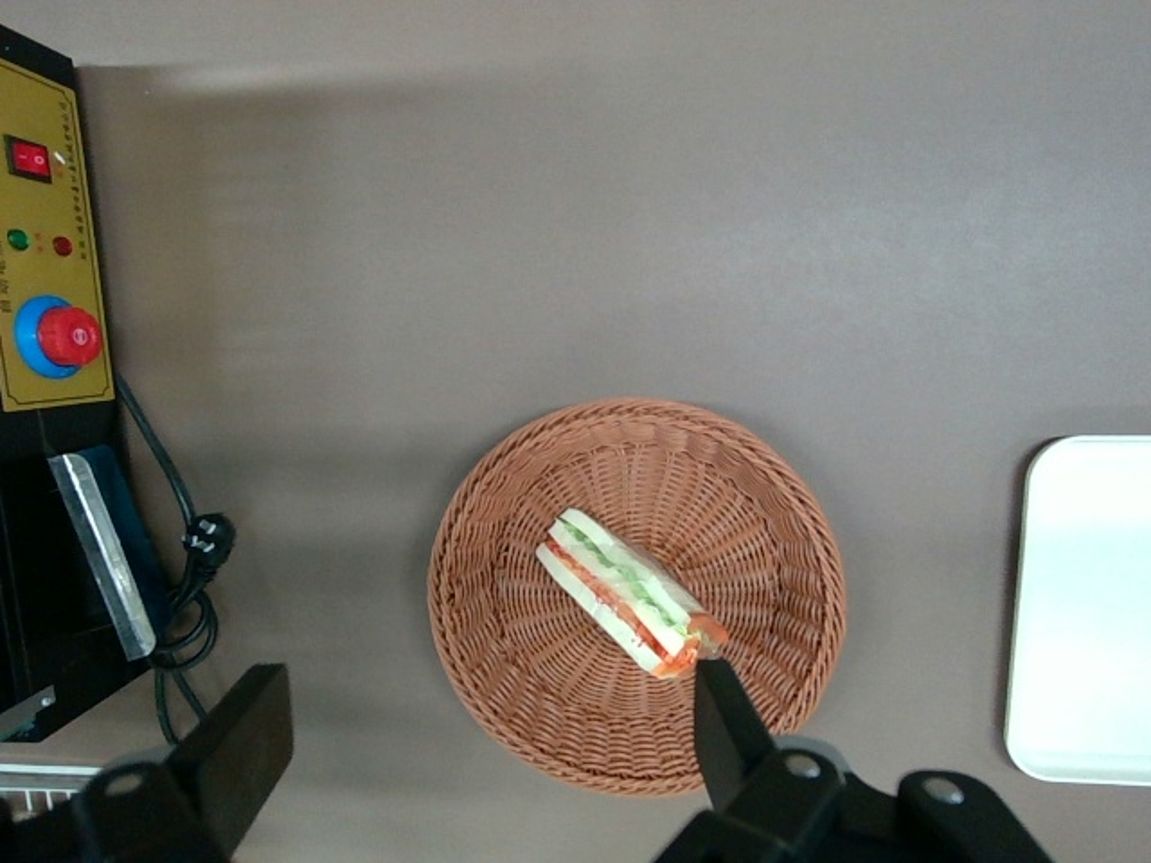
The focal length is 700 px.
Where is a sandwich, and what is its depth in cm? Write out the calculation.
Position in the image: (630, 613)
Endpoints: (598, 623), (657, 564)
Size in the image = √((657 - 598)² + (623 - 564)²) = 83 px
Real size ≈ 5.4 cm
Depth = focal length · real size / size in the image = 700 · 5.4 / 83 = 45.5 cm
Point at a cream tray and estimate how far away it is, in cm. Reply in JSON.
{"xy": [1088, 613], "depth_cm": 51.2}
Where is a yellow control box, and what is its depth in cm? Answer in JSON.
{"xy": [54, 344], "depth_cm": 49.0}
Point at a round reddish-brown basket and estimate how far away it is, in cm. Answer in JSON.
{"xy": [542, 684], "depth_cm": 55.3}
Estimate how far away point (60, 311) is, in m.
0.497
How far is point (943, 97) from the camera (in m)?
0.477
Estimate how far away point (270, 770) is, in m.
0.136
